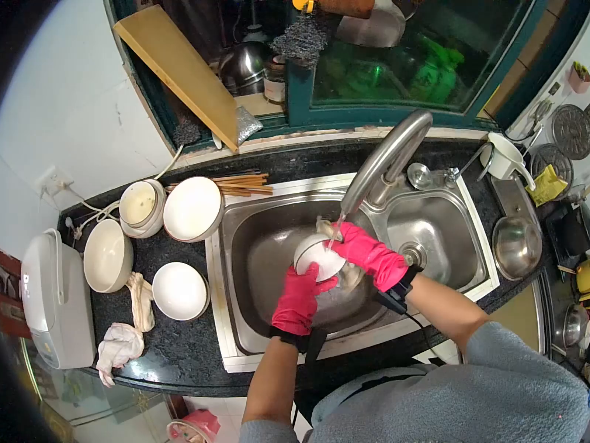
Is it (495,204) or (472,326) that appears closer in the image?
(472,326)

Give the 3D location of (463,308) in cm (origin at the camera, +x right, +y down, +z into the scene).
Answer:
(25.9, 14.1, 26.4)

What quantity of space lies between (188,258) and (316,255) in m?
0.31

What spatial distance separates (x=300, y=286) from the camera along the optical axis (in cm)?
40.7

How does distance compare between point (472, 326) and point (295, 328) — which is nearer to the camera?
point (472, 326)

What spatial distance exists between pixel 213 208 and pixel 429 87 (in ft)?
2.12

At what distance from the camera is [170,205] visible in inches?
18.52

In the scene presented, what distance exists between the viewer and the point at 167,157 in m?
0.50

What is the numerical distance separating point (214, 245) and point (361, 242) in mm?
329

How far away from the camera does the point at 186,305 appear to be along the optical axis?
365 millimetres

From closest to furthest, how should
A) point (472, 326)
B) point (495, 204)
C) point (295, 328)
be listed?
point (472, 326)
point (295, 328)
point (495, 204)

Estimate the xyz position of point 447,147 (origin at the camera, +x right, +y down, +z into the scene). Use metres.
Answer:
(0.480, -0.243, 0.578)

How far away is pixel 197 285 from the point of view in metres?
0.39

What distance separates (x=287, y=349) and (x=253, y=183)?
1.279 feet

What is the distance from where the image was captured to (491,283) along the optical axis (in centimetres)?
45.3

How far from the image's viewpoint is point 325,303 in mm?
621

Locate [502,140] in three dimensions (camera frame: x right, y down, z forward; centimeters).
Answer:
(71.1, -29.1, 50.0)

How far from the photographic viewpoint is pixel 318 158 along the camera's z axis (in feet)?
1.84

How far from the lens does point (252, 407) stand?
0.839ft

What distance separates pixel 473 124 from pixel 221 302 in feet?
3.15

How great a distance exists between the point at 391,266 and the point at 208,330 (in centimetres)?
40.2

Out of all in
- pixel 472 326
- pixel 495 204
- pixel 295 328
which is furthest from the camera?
pixel 495 204

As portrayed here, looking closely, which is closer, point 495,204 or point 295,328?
point 295,328
